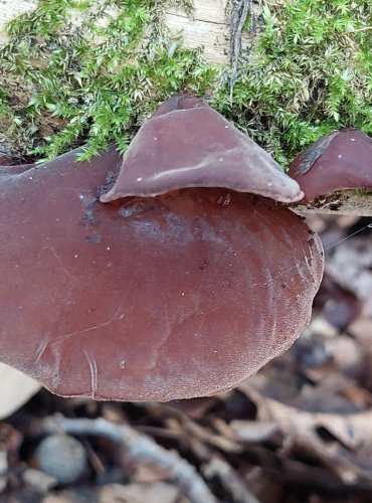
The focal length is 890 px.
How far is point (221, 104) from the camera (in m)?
0.206
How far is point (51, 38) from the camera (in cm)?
19.8
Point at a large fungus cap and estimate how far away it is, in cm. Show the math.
Pixel: (197, 157)
Edge pixels: (129, 147), (298, 185)
Size in pixels = sqrt((298 - 129)^2 + (185 - 147)^2) = 173 px
Physical size: about 3.1 cm
Depth = focal length * physical size / size in pixels = 890 * 3.1 / 173 = 15.9 cm
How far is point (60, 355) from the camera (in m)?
0.183
